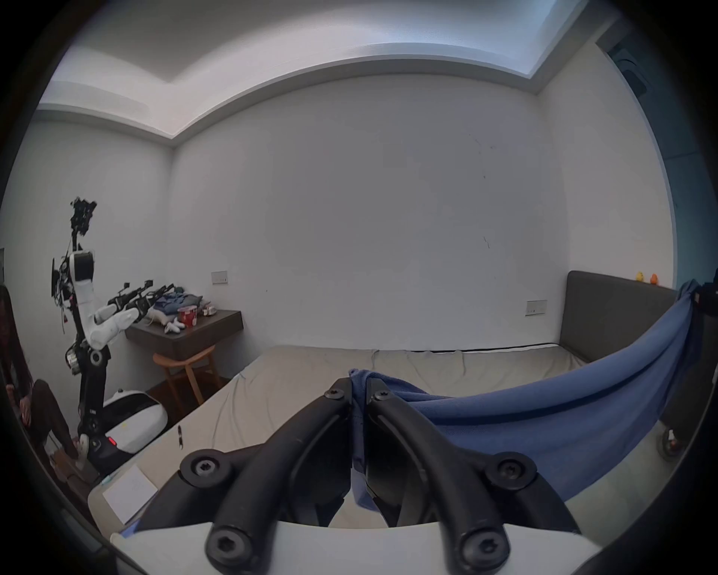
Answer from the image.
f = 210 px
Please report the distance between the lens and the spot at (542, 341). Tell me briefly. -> About 1.050 m from the camera.
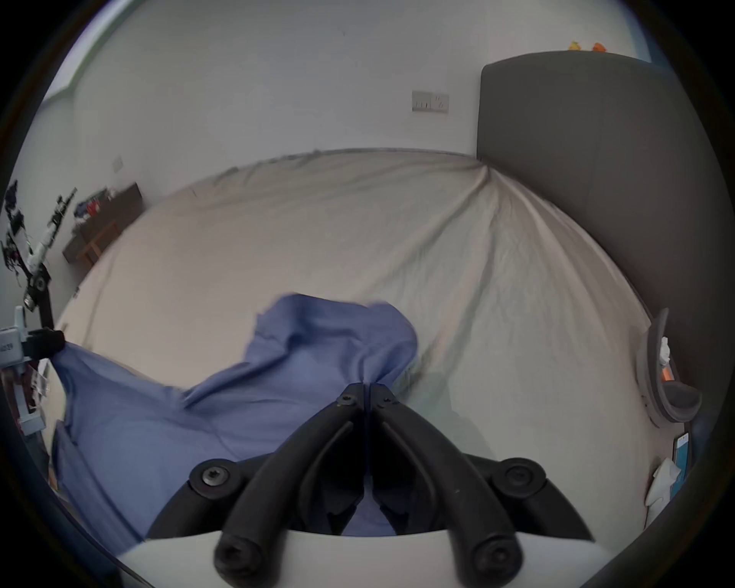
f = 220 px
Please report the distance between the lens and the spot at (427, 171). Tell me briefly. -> About 0.502 m from the camera.
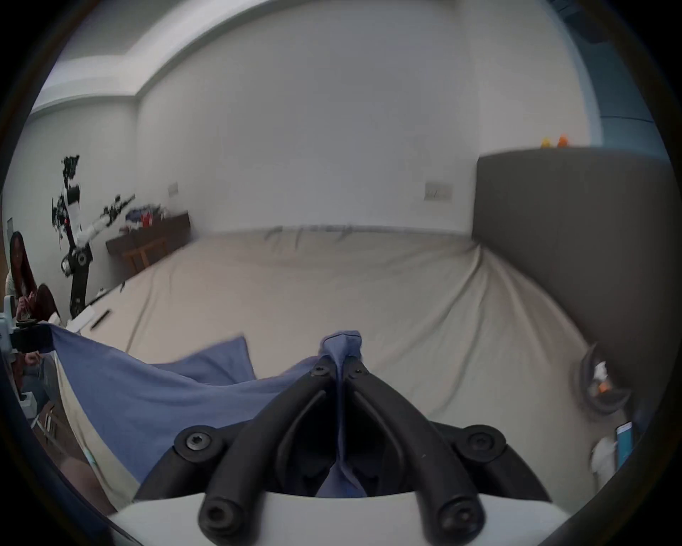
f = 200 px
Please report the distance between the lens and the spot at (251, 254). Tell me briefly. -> About 0.916 m from the camera.
